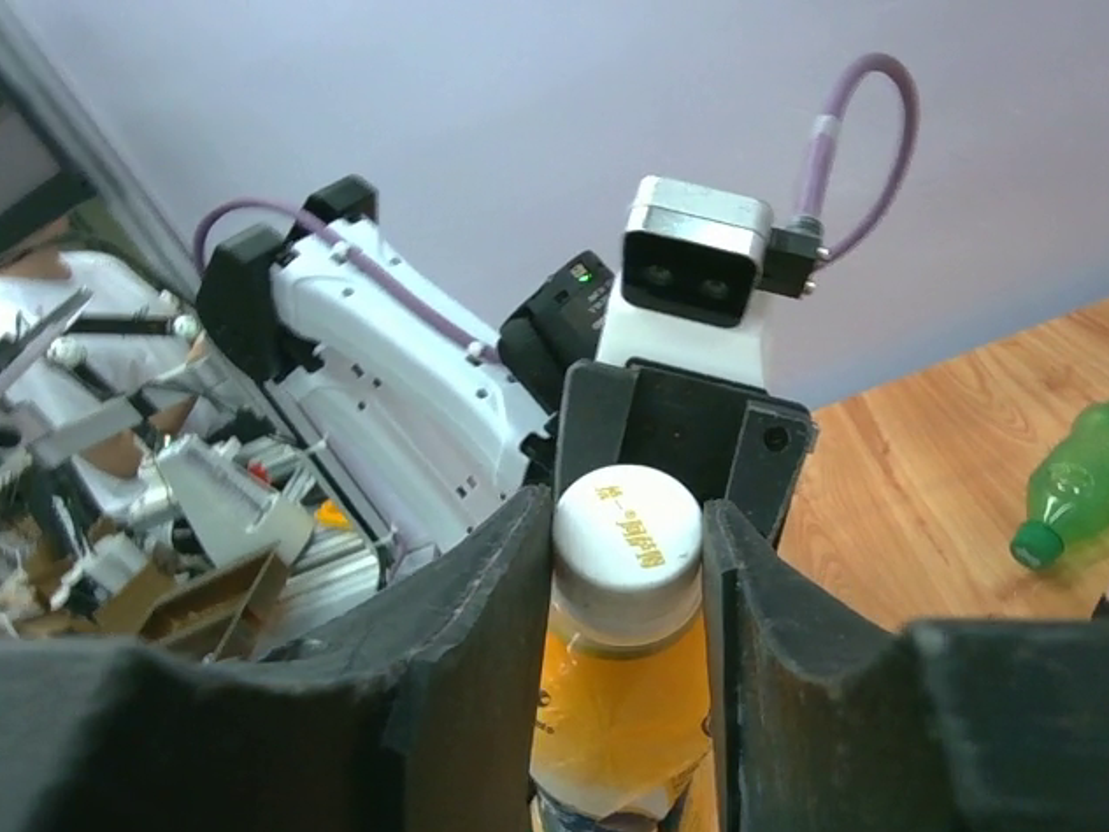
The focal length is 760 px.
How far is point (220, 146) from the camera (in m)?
0.69
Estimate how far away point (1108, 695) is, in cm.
3.2
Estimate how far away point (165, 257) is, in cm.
69.1
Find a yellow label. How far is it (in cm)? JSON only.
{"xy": [620, 745], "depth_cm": 15.4}
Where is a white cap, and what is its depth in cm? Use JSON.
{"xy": [625, 522], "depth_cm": 14.2}
